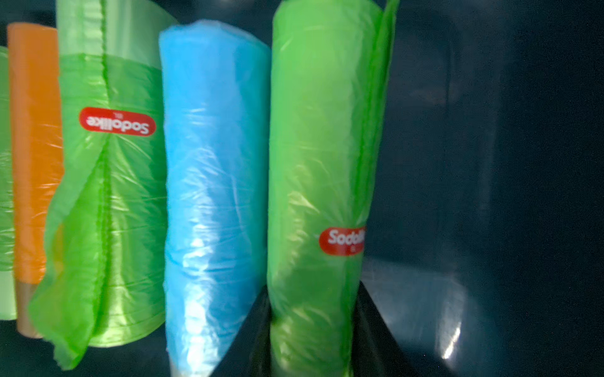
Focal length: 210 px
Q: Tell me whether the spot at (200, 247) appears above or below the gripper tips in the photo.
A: above
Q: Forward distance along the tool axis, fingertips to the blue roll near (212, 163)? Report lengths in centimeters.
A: 0.7
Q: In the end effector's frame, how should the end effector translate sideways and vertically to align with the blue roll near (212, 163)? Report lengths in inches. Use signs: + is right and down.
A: [-1.4, -2.3]
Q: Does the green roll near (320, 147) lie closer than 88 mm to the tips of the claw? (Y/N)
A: Y
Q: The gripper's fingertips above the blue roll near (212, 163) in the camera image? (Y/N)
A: N
